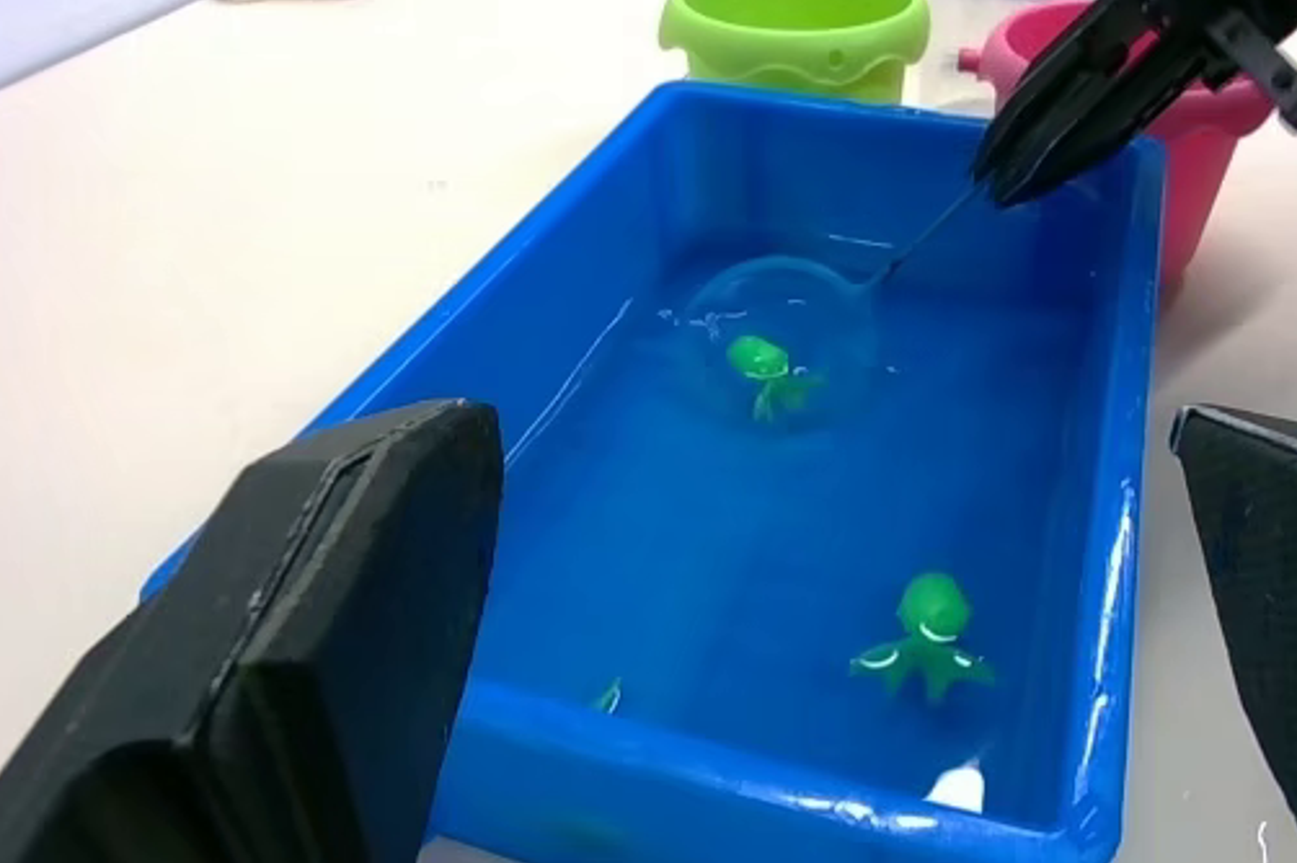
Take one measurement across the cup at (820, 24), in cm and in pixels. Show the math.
True size ~ 10.4 cm
Opposite edges: (668, 4), (927, 39)
Apparent size = sqrt((927 - 668)**2 + (39 - 4)**2) = 261 px
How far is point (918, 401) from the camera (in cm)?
32.9
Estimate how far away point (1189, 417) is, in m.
0.10
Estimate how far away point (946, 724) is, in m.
0.24
